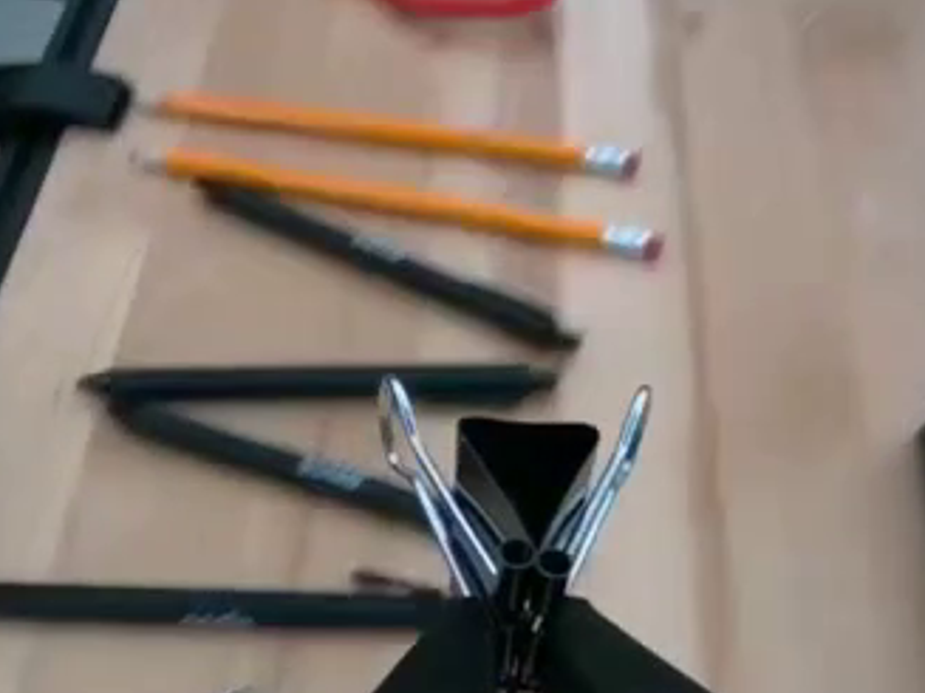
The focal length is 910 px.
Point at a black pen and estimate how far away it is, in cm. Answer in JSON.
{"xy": [374, 258], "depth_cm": 30.2}
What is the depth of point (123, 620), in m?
0.24
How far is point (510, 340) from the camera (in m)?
0.29
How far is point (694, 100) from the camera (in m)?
0.35
